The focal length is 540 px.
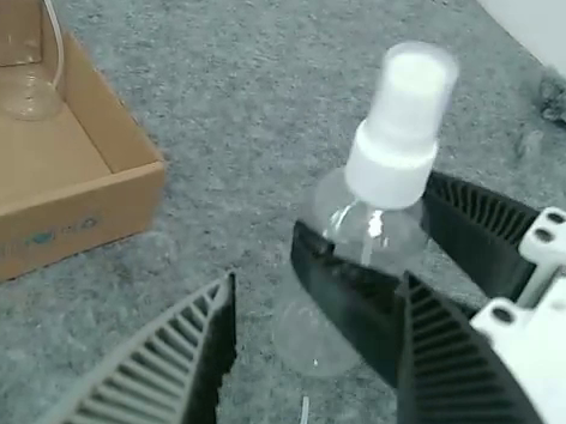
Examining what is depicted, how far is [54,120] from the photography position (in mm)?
383

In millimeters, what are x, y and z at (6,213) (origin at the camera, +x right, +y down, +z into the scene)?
(-133, 1, 265)

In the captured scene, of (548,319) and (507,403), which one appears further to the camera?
(548,319)

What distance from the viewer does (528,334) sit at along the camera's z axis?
0.14 metres

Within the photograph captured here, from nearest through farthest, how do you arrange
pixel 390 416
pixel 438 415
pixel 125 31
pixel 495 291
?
pixel 438 415, pixel 495 291, pixel 390 416, pixel 125 31

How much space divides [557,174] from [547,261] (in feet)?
1.26

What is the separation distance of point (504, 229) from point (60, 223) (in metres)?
0.22

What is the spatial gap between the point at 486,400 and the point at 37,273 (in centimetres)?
28.2

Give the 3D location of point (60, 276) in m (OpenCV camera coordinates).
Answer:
(-0.127, 0.037, 0.314)

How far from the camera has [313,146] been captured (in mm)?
446

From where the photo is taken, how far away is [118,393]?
3.62 inches

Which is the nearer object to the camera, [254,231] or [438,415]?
[438,415]

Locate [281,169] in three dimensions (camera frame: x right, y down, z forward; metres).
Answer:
(-0.001, -0.033, 0.419)

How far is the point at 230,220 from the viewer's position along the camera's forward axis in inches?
14.70

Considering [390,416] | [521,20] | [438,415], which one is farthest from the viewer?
[521,20]

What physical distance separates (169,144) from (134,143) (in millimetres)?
73

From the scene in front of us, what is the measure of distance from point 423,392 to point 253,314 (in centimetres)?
24.4

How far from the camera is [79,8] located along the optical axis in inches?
19.09

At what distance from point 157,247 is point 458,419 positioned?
280 millimetres

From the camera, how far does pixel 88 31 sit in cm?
46.9

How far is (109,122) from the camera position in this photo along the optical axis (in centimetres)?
35.2

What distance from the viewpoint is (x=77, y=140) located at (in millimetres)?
377

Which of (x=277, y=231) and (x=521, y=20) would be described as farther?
(x=521, y=20)
